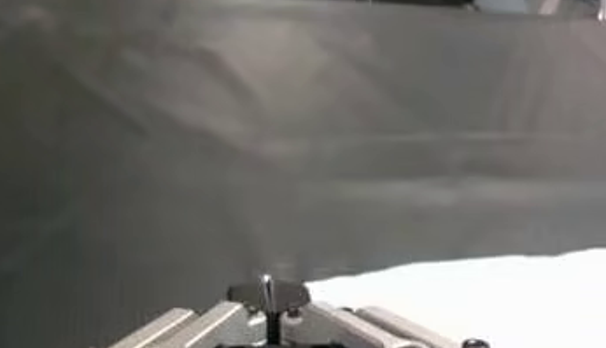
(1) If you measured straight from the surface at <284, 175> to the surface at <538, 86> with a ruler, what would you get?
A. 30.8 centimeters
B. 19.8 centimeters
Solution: B. 19.8 centimeters
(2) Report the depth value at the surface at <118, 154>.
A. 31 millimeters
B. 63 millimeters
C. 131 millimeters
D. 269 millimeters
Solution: D. 269 millimeters
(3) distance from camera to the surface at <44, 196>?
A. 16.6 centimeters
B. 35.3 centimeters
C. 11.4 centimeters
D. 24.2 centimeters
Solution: D. 24.2 centimeters
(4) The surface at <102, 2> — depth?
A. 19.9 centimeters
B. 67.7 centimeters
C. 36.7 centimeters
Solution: C. 36.7 centimeters
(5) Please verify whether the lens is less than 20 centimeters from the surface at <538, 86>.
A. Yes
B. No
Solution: B. No
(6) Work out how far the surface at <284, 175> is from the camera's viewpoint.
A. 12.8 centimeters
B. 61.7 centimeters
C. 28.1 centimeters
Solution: C. 28.1 centimeters
